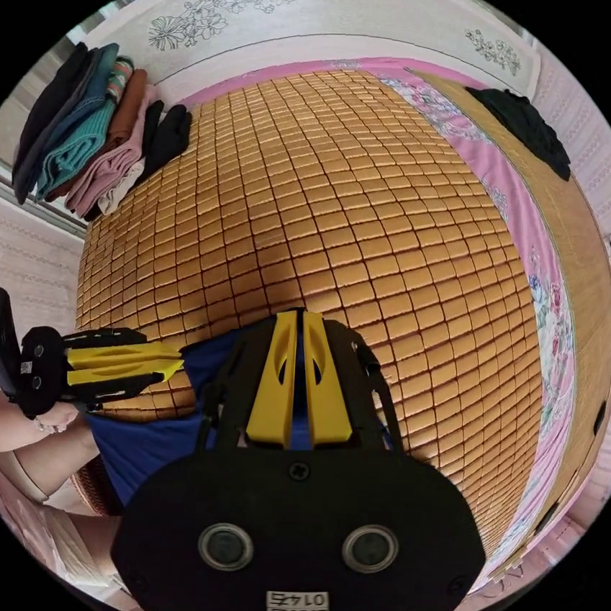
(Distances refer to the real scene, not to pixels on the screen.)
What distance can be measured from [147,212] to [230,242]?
0.601ft

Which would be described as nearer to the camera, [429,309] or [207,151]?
[429,309]

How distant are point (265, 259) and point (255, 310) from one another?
57mm

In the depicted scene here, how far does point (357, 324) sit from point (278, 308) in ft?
0.270

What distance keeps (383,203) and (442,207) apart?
0.086 m

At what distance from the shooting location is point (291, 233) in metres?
0.218

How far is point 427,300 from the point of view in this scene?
0.196 meters

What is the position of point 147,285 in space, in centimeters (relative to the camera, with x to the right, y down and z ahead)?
(-21.4, -2.9, 22.3)

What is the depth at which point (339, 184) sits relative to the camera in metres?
0.226

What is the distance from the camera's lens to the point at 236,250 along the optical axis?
219 mm

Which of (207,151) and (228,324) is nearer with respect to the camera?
(228,324)

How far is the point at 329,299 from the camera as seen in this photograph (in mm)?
204

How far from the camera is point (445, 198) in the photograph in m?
0.216

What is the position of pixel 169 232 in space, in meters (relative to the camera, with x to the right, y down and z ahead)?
(-0.189, -0.103, 0.234)

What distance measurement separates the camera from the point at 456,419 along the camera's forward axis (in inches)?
6.76

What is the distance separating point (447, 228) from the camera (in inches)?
8.18

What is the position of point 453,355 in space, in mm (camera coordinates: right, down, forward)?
(163, 54, 184)

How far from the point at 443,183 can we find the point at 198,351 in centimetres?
38.7

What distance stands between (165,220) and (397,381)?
365mm

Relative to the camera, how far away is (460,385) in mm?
178
